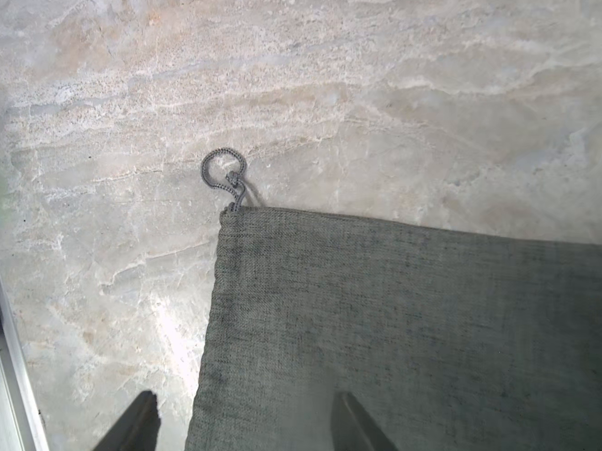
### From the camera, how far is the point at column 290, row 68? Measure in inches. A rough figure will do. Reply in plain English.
As far as I can tell, the point at column 290, row 68 is 8 inches from the camera.

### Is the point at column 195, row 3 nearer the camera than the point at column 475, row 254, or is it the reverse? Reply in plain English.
Out of the point at column 195, row 3 and the point at column 475, row 254, closest to the camera is the point at column 475, row 254.

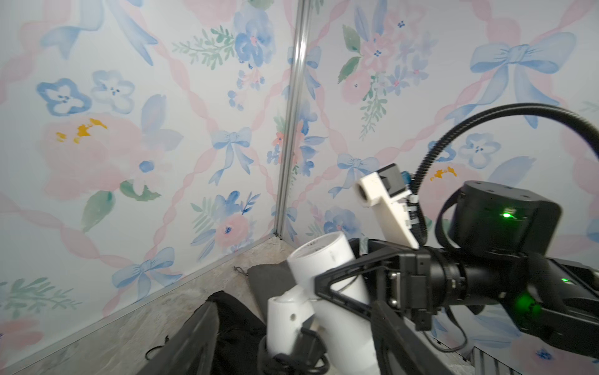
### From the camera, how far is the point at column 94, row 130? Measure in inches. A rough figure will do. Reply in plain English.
As far as I can tell, the point at column 94, row 130 is 16 inches from the camera.

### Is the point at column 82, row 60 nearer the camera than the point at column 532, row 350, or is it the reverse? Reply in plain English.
Out of the point at column 82, row 60 and the point at column 532, row 350, closest to the camera is the point at column 82, row 60.

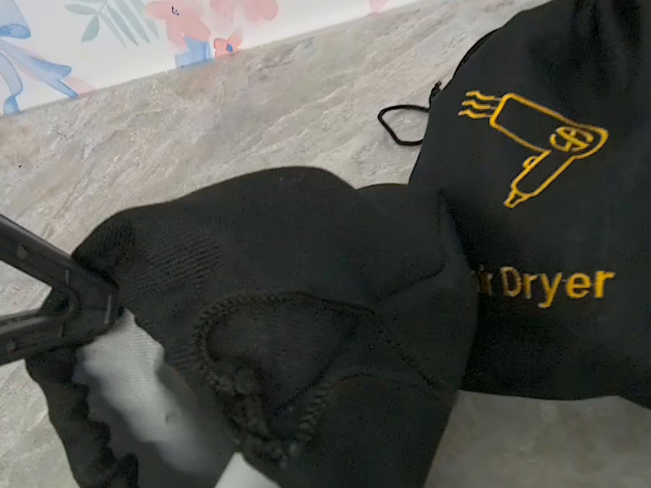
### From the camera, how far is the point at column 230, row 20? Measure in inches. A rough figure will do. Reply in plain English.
As far as I can tell, the point at column 230, row 20 is 23 inches from the camera.

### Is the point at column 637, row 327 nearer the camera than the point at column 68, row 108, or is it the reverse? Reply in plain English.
Out of the point at column 637, row 327 and the point at column 68, row 108, closest to the camera is the point at column 637, row 327.

